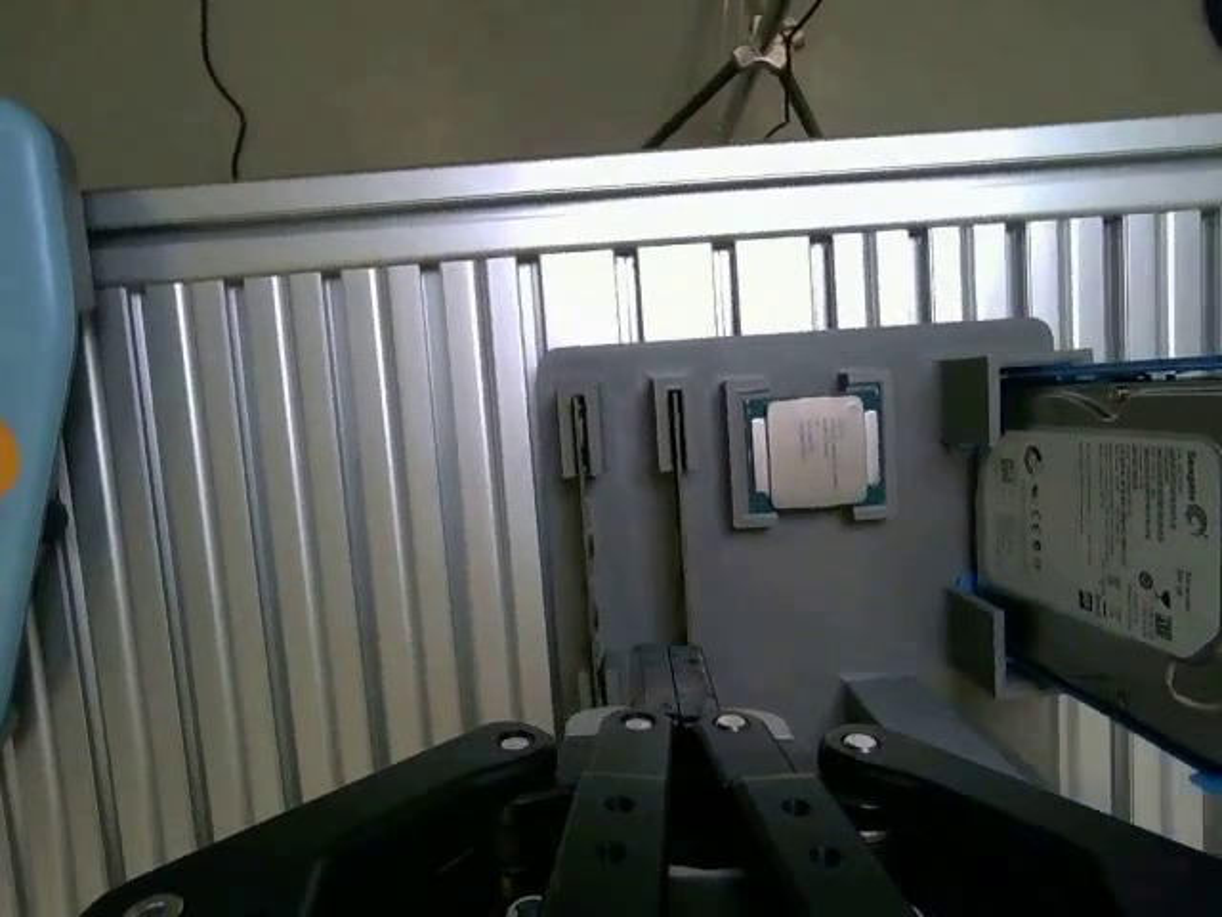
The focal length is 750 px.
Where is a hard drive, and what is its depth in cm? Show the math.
Pixel: (1100, 478)
Opposite edges: (1098, 367), (1098, 705)
Span in the image = 705 - 367 = 338 px
Real span ≈ 10.6 cm
Distance = focal length × real span / span in the image = 750 × 10.6 / 338 = 23.5 cm
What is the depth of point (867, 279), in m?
0.309
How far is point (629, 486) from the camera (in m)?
0.305
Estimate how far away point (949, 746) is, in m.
0.246
